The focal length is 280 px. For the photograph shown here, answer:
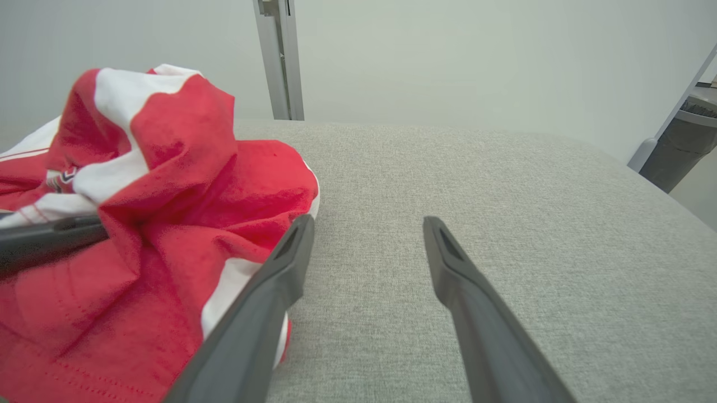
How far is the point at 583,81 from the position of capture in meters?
0.631

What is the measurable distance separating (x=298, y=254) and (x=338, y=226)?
0.411 feet

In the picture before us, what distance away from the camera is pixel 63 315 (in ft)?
0.337

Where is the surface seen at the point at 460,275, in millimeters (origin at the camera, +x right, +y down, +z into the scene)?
(29, 21, 77)

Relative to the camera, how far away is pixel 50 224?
0.120 meters

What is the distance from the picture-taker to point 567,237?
0.716 ft

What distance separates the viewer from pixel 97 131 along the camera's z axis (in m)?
0.146

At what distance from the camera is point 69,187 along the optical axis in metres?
0.135

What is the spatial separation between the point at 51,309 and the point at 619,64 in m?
0.950

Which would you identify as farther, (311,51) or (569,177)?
(311,51)

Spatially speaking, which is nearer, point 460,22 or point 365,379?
point 365,379

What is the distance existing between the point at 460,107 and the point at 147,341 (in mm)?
715

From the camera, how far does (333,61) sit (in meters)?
0.610

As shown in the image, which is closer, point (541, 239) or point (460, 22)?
point (541, 239)

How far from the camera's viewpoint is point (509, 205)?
9.61 inches

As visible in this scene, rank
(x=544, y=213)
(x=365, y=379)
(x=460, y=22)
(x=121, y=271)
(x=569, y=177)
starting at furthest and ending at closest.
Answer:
(x=460, y=22)
(x=569, y=177)
(x=544, y=213)
(x=365, y=379)
(x=121, y=271)

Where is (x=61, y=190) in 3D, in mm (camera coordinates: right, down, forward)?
(-153, -6, 137)

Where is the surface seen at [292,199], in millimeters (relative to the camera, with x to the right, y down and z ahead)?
(-36, -1, 156)

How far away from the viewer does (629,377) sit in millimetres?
139

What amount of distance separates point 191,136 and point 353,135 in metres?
0.243

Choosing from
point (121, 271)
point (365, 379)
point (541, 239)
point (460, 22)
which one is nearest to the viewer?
point (121, 271)

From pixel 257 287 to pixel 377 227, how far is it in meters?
0.146
